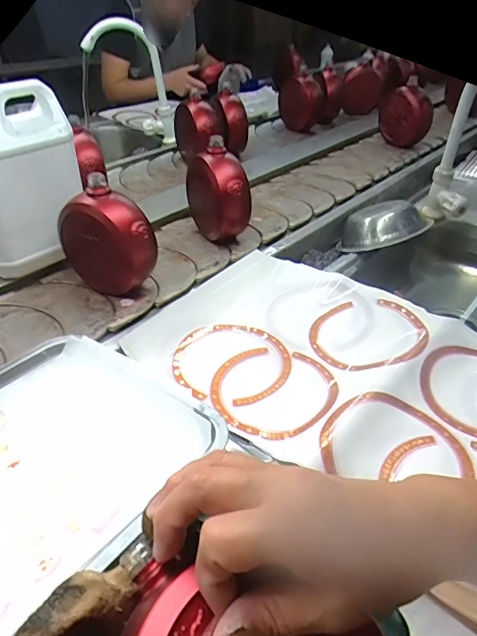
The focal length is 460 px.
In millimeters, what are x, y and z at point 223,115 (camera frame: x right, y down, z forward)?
(-35, -482, 1104)

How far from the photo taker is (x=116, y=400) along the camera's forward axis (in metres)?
0.444

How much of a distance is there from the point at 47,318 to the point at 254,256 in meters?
0.310

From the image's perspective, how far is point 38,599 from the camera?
0.986 feet

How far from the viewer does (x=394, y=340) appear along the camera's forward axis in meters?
0.579

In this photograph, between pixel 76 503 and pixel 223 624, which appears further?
pixel 76 503

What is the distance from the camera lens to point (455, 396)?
21.36 inches

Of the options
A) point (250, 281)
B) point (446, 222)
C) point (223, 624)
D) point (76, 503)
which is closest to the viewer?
point (223, 624)

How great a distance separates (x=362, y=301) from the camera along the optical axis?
2.082 ft

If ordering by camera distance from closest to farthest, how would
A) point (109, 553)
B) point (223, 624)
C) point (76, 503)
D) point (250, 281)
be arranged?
point (223, 624), point (109, 553), point (76, 503), point (250, 281)

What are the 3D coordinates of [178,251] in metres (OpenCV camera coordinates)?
(-0.099, -0.109, 0.768)

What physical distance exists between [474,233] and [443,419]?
1.875 ft

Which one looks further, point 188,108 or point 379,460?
point 188,108

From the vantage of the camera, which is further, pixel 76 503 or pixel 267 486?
pixel 76 503

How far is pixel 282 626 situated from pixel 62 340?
401 mm

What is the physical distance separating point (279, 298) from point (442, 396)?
244 mm

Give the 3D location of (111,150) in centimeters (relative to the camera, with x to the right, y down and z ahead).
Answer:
(-40.8, -53.7, 148.7)

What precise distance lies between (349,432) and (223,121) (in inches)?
33.72

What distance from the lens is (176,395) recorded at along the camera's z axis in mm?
442

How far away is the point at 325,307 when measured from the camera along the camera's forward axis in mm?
646

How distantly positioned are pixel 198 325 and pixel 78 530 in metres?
0.314

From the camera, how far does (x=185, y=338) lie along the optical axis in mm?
589

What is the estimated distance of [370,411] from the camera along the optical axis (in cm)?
46.5
